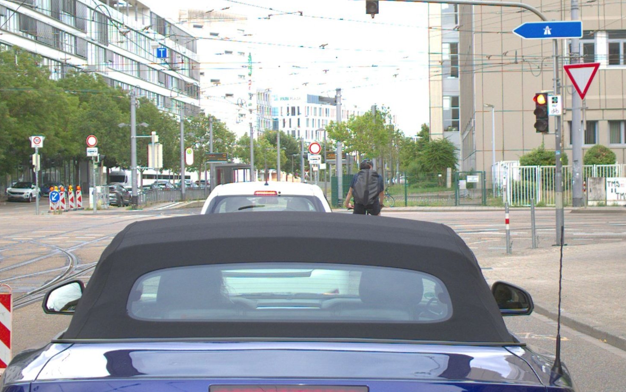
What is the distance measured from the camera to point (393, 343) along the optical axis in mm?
4180

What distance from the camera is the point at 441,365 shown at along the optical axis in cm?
410

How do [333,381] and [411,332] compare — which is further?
[411,332]

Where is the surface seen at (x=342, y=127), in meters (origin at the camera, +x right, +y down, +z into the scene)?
(1.56, -3.61, 77.87)

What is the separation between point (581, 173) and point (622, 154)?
224 centimetres

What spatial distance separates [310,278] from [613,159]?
7071 cm

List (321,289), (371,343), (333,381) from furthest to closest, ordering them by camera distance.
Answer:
1. (321,289)
2. (371,343)
3. (333,381)

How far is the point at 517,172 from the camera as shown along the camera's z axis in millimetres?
70836

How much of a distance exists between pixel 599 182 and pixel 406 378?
70970 millimetres

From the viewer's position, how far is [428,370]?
13.3ft

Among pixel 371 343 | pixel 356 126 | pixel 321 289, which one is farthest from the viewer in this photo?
pixel 356 126

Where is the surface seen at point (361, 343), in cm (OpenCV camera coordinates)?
(14, 42, 415)

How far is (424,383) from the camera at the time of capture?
13.0 feet

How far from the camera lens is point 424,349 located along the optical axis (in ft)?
13.9

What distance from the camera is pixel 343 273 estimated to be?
454 cm

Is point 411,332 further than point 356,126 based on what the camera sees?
No

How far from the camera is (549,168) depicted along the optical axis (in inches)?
2901

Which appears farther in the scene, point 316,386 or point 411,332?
point 411,332

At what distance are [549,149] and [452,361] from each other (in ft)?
233

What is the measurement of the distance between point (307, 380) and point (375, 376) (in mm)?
183

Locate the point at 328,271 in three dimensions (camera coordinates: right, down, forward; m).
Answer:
(0.05, 0.23, 4.49)

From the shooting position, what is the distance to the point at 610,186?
6872cm

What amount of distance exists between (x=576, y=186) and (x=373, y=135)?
10913mm
